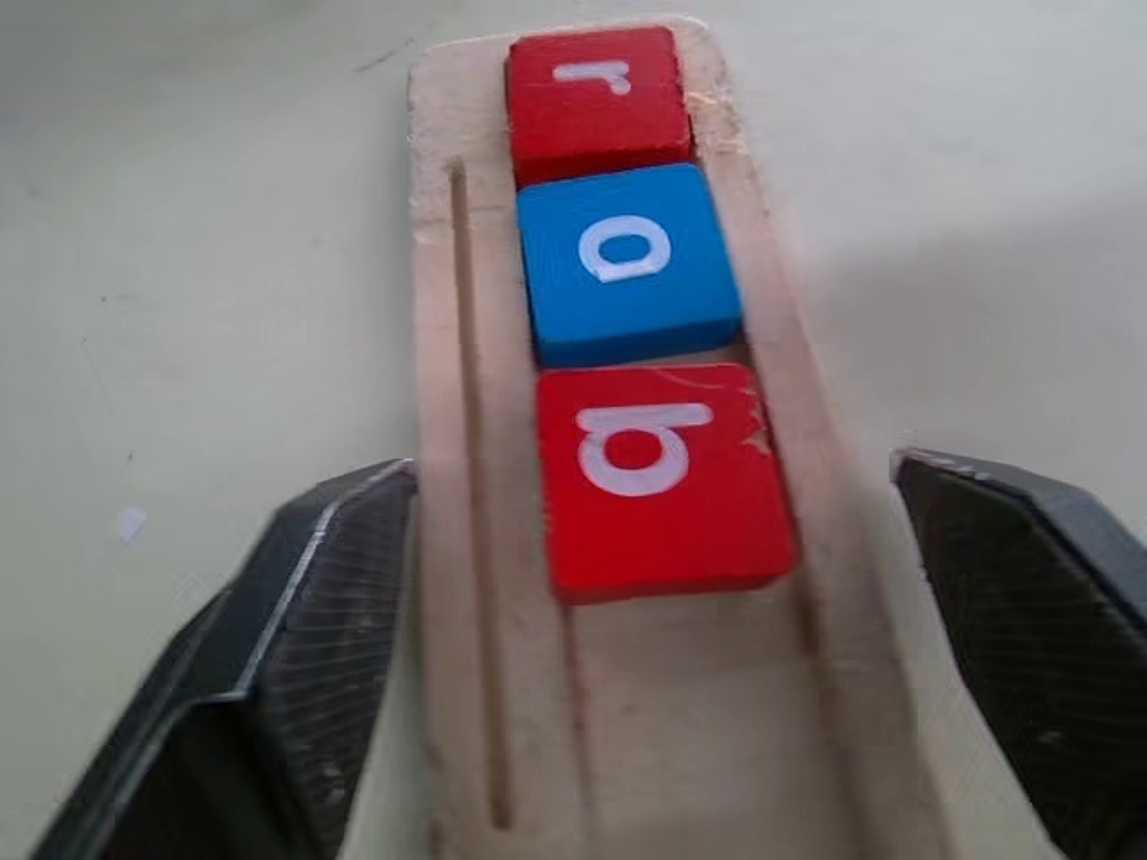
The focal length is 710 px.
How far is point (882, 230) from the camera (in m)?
0.119
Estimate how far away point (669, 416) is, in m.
0.095
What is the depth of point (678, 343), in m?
0.106
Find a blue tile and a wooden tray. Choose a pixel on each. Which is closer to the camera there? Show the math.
Blue tile: at (628, 260), depth ≈ 10.8 cm
Wooden tray: at (726, 726), depth ≈ 8.6 cm
Comparison: 8.6 < 10.8
Closer: wooden tray
